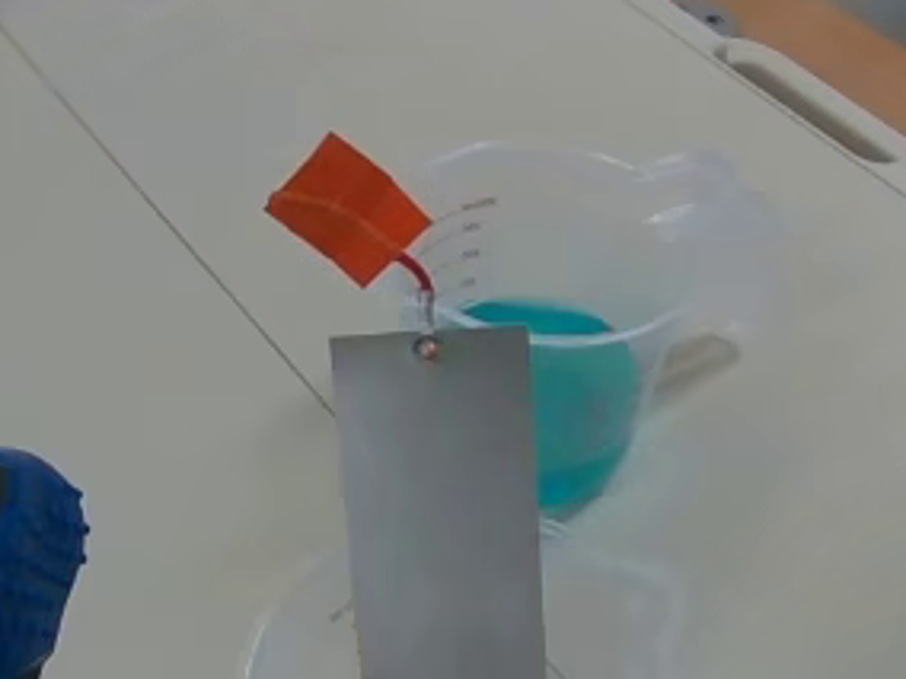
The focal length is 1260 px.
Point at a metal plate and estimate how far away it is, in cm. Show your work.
Position in the image: (432, 431)
Edge pixels: (354, 613), (539, 602)
Span in the image = √((539 − 354)² + (613 − 602)²) = 185 px
True span ≈ 4.2 cm
Distance from the camera = focal length × true span / span in the image = 1260 × 4.2 / 185 = 28.6 cm
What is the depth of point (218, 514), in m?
0.395
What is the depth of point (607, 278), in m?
0.418
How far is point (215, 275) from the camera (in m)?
0.463
